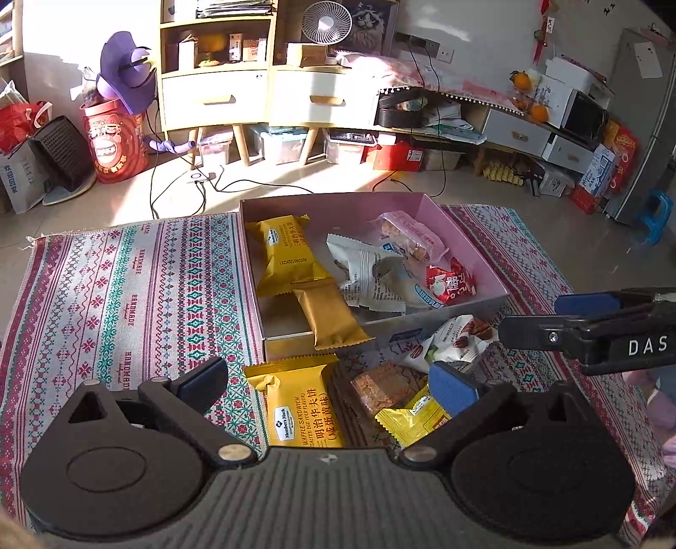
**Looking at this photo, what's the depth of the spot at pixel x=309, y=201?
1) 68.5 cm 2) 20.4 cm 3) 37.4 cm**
3

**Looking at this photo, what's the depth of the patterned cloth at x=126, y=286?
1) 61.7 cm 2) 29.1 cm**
2

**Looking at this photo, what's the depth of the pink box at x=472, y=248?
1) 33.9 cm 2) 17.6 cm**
1

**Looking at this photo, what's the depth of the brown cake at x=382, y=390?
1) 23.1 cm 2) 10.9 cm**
1

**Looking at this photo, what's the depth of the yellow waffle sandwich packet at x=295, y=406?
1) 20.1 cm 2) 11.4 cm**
1

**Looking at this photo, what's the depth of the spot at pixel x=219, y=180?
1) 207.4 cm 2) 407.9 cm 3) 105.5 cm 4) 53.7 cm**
3

